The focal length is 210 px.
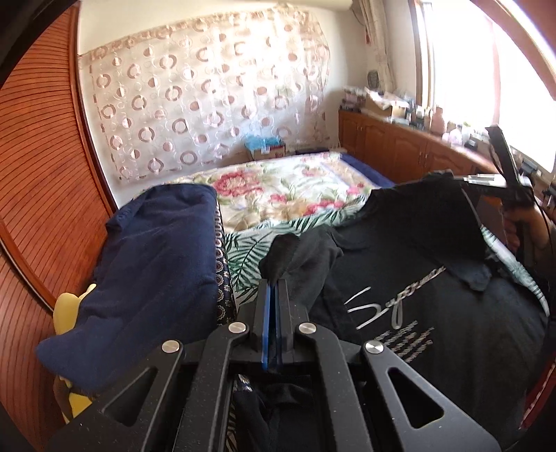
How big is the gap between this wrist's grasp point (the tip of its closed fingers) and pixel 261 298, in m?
0.034

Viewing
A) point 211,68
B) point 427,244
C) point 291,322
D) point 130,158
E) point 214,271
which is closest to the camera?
point 291,322

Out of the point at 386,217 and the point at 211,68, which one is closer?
the point at 386,217

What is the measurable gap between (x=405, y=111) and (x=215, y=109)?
65.24 inches

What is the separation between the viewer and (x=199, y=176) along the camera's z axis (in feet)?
4.089

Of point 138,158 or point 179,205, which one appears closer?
point 179,205

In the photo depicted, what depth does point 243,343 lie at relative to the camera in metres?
0.072

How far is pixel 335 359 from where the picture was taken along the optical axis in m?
0.057

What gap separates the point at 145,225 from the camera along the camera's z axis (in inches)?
9.31

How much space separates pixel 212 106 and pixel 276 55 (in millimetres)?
751

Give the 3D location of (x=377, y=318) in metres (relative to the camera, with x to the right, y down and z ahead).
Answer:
(0.121, 0.098, 0.212)

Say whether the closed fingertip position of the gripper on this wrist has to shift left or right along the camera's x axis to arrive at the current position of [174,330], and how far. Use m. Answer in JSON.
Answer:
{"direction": "left", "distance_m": 0.075}

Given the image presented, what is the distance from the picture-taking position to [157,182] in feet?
5.885

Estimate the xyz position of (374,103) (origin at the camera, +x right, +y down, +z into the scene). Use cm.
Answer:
(86.9, -111.4, 143.7)

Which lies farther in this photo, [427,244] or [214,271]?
[427,244]

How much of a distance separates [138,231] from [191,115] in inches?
69.36

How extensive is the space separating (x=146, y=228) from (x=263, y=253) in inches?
6.75

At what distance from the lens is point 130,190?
172.9 cm

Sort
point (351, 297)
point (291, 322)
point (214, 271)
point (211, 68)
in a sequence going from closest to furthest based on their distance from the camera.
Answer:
point (291, 322)
point (214, 271)
point (351, 297)
point (211, 68)

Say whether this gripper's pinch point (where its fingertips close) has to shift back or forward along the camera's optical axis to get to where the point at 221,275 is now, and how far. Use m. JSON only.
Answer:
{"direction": "forward", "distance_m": 0.082}

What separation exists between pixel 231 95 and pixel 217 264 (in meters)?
1.853

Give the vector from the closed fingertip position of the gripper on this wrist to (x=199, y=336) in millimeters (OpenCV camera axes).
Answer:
(-55, 41, 10)

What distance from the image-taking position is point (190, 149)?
173.6 cm

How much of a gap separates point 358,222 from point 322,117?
6.459ft

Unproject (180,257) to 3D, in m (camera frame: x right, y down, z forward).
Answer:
(-0.088, 0.022, 0.191)

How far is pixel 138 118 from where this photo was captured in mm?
1386

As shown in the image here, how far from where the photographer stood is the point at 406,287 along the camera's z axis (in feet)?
0.782
